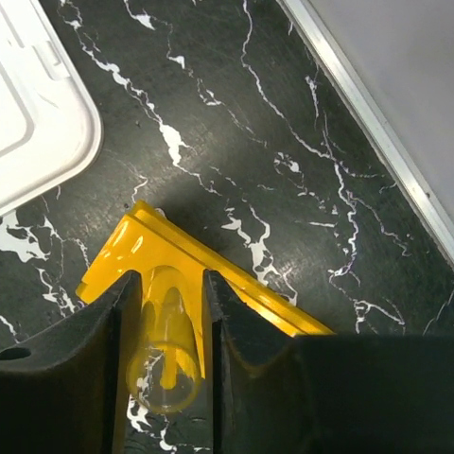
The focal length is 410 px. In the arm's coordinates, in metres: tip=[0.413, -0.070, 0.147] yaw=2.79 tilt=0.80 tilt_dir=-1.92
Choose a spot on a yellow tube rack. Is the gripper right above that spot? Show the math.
Yellow tube rack: pixel (167, 251)
Going straight down, the gripper lands at: (173, 261)
Error right in the image ≈ -0.003 m
Error up in the image ≈ 0.004 m
Image right, in the arm's axes = (cos(yaw), sin(yaw)) = (cos(2.79), sin(2.79)) = (-0.939, 0.344)
Image up, in the arm's axes = (-sin(yaw), cos(yaw)) = (-0.344, -0.939)
Move = error right × image right + error up × image up = -0.003 × (-0.939, 0.344) + 0.004 × (-0.344, -0.939) = (0.001, -0.005) m
Target = tip + move = (0.413, -0.070) + (0.001, -0.005) = (0.414, -0.075) m
Distance to move = √(0.001² + (-0.005)²) = 0.005 m
Lined up (within 0.02 m)? 0.005 < 0.02, so yes
